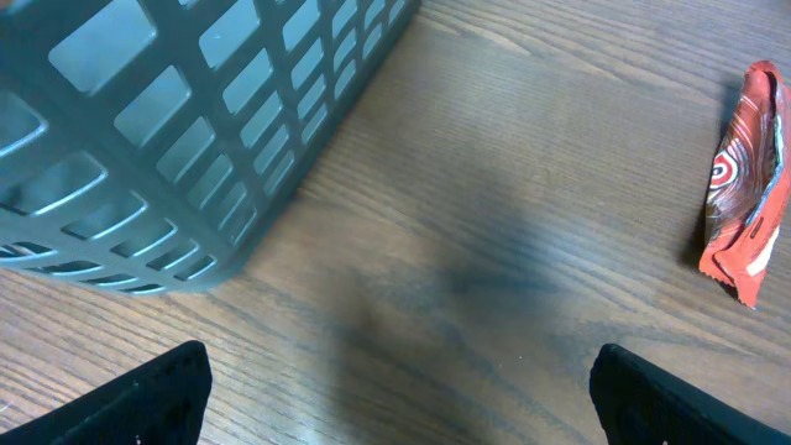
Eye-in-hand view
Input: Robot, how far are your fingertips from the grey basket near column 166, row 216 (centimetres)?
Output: 9.9 centimetres
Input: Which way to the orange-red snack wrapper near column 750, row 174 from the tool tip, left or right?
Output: right
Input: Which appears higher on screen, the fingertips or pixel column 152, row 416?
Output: the fingertips
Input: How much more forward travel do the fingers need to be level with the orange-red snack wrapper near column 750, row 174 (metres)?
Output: 0.162 metres
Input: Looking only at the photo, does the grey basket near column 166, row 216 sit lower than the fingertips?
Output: no
